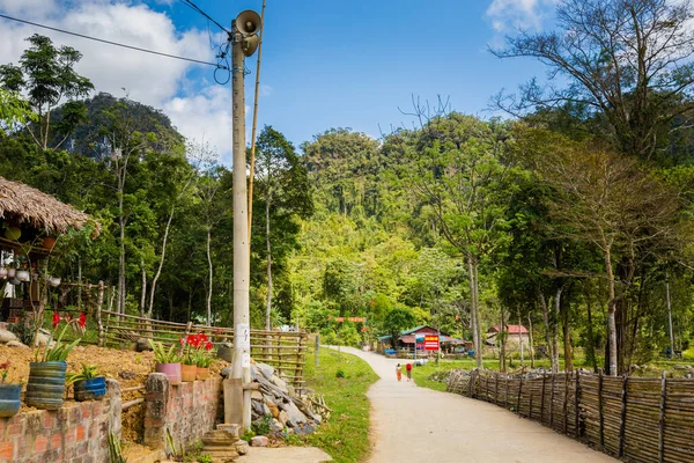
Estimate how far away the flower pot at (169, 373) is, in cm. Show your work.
Endpoints: (155, 371), (181, 371)
True size ≈ 31.0 cm
Size in the image = 181 - 155 = 26 px
Focal length ≈ 580 px
Depth = focal length · true size / size in the image = 580 · 31.0 / 26 = 691.5 cm
